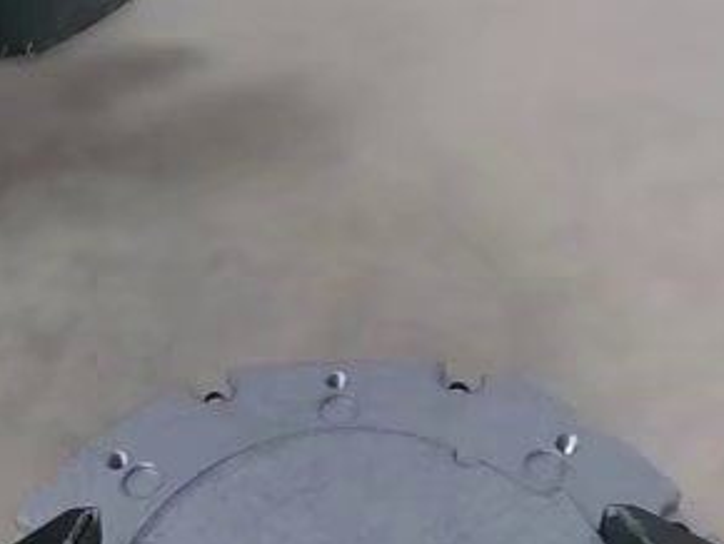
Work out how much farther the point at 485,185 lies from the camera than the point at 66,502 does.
Approx. 4.0 in.
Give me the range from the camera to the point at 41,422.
Approx. 6.8 in.
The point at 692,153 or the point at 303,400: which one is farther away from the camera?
The point at 692,153.
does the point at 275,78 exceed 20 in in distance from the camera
No.
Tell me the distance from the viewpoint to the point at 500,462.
Approx. 4.5 in.
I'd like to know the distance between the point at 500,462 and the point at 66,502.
Approx. 2.0 in.
